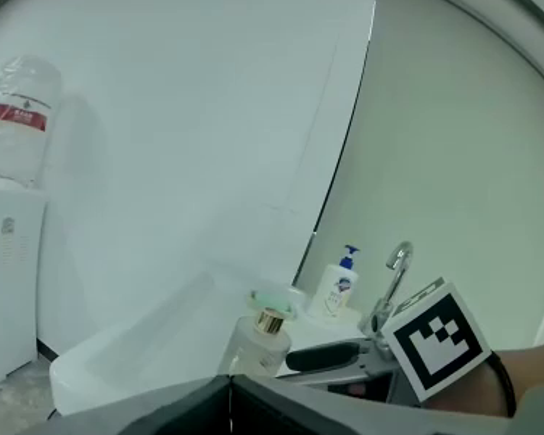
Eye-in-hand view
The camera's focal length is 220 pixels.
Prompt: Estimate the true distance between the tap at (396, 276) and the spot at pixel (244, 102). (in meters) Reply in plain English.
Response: Straight line: 0.649 m.

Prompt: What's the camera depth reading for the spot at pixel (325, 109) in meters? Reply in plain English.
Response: The spot at pixel (325, 109) sits about 0.647 m away.

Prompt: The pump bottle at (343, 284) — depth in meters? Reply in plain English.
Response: Estimated at 0.523 m.

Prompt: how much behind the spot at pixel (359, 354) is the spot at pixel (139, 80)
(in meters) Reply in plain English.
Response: by 0.487 m

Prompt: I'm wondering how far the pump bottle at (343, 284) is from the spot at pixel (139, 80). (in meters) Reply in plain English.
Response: Best guess: 0.936 m.

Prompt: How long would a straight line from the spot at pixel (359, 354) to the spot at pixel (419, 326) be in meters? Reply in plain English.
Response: Close to 0.079 m.

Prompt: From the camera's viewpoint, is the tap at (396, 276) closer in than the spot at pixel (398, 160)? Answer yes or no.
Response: Yes.

